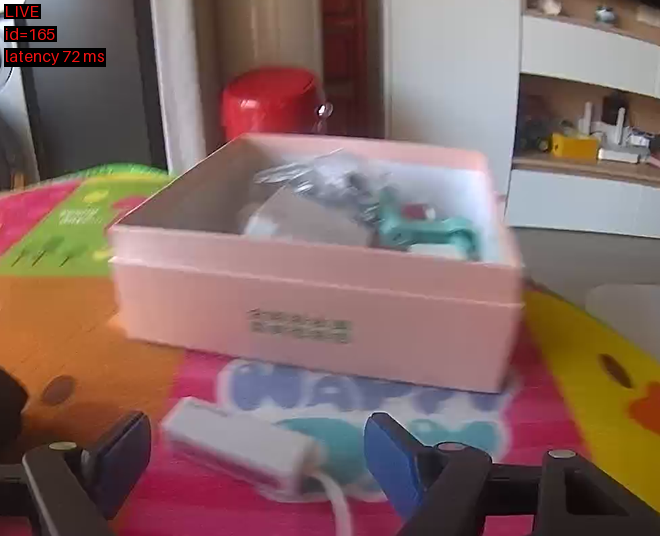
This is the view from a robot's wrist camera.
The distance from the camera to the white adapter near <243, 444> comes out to 18 cm.
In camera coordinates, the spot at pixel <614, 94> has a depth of 180 cm.
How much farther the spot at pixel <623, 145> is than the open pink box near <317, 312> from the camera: 161 cm.
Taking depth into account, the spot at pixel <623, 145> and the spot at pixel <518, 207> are 65 cm apart.
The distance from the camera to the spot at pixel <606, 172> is 170 cm.
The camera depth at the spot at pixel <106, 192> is 48 cm.
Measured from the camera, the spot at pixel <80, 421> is 21 cm away.
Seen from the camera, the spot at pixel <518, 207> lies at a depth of 175 cm.
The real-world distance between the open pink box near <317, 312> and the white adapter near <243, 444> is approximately 7 cm.
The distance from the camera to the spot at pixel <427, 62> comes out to 153 cm.
